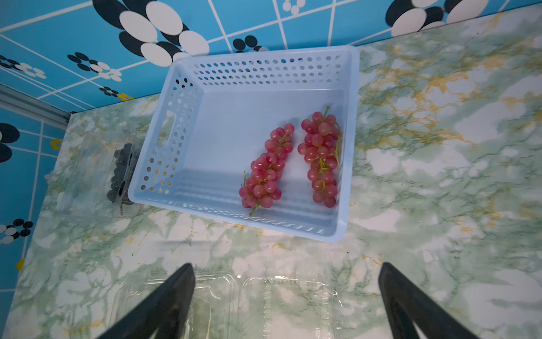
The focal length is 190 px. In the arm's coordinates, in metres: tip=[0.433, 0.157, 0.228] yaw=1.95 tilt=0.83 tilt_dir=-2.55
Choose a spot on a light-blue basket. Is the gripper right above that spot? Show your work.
Light-blue basket: at (234, 87)
Where the gripper would land: (313, 250)
Offset right in the picture ≈ -0.150 m
Offset up in the picture ≈ 0.294 m
Picture right, in the arm's axes = (cos(yaw), sin(yaw)) = (cos(1.95), sin(1.95)) = (-0.370, 0.929)
Picture up, in the arm's axes = (-sin(yaw), cos(yaw)) = (-0.929, -0.370)
Move = offset right * picture right + offset up * picture up = -0.150 * (-0.370, 0.929) + 0.294 * (-0.929, -0.370) = (-0.218, -0.248) m
Goal = tip + move = (0.433, 0.157) + (-0.218, -0.248) = (0.215, -0.091) m
Length of the move = sqrt((-0.218)^2 + (-0.248)^2) = 0.330 m
Lined up (within 0.02 m)? 0.330 >= 0.02, so no
